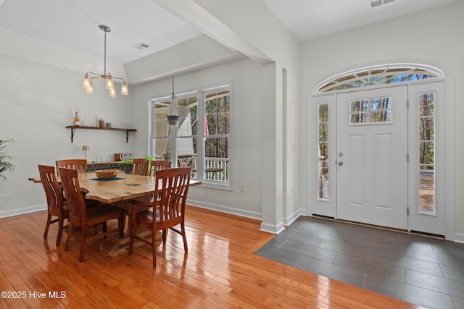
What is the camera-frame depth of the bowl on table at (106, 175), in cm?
329.1
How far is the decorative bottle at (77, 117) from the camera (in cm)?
482.2
